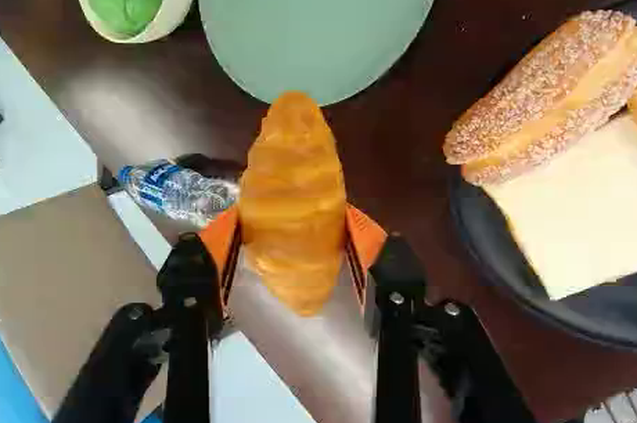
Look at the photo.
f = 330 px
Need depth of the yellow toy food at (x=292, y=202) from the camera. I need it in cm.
16.2cm
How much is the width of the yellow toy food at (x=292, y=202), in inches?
2.1in
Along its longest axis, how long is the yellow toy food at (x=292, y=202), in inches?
4.6in
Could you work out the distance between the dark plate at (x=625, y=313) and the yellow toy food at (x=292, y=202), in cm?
28.4cm
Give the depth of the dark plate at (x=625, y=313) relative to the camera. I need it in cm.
24.5cm
